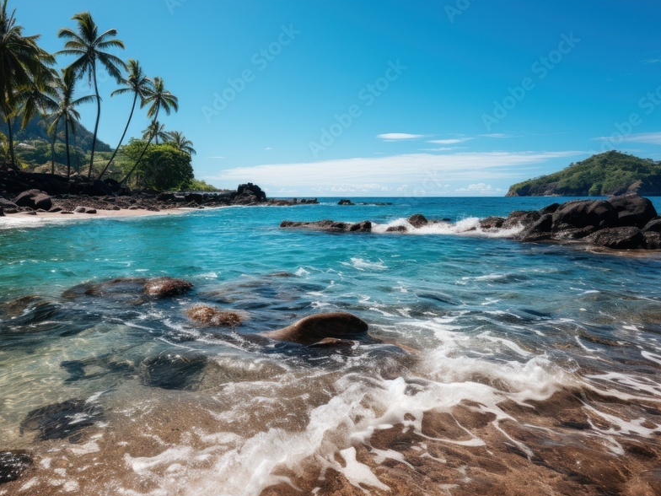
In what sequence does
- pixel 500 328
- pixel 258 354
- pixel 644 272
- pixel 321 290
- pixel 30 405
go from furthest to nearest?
pixel 644 272, pixel 321 290, pixel 500 328, pixel 258 354, pixel 30 405

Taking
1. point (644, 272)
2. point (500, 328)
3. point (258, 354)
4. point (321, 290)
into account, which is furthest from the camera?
point (644, 272)

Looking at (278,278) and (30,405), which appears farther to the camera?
(278,278)

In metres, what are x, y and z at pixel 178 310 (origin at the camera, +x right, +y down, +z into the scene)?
(-2.67, 1.09, 6.34)

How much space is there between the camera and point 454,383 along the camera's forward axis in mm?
4036

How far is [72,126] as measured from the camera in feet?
150

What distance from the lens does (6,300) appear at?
6271 millimetres

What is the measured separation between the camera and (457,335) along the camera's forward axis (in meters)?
5.63

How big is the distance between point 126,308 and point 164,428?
4035mm

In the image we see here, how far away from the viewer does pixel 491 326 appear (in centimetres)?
605

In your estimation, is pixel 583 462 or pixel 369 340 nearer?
pixel 583 462

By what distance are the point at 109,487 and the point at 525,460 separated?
9.18 feet

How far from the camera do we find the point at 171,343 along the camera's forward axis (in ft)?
15.7

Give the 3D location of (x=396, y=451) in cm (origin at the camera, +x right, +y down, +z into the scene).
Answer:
(48, 151, 286)

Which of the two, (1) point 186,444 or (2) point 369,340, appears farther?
(2) point 369,340

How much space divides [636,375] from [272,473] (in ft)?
13.6

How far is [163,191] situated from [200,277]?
57150mm

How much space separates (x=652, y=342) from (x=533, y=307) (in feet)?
6.35

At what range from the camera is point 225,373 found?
404cm

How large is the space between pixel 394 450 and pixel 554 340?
12.1 feet

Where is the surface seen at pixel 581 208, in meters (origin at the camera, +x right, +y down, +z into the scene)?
(11.98, -1.91, 19.22)

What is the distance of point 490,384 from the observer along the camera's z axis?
404cm

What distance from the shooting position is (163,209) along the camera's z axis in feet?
125
